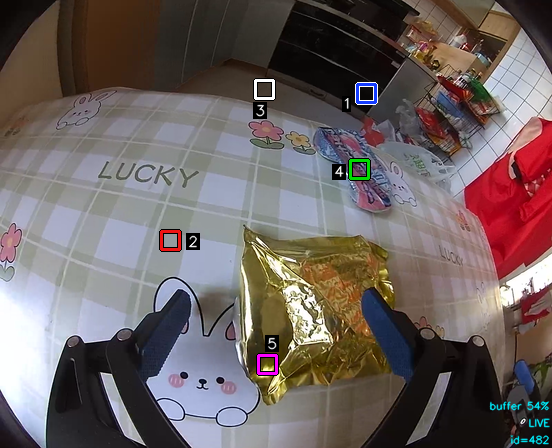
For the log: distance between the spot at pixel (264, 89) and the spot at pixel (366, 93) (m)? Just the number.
0.829
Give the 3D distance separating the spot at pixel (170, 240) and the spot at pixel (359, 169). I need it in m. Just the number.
0.193
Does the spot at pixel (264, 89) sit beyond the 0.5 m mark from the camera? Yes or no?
Yes
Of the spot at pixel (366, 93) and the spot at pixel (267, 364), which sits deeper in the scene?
spot at pixel (366, 93)
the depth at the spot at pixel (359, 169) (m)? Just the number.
0.209
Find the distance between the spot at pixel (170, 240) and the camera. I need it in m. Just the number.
0.132
